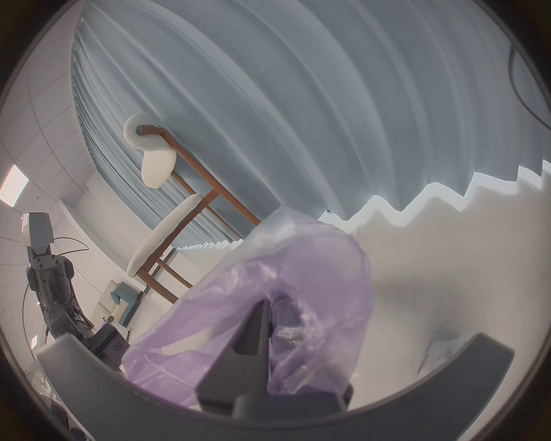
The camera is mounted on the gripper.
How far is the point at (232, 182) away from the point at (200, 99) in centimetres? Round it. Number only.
34
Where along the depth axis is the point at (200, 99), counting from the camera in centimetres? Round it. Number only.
36
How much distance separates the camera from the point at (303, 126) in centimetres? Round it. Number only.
35
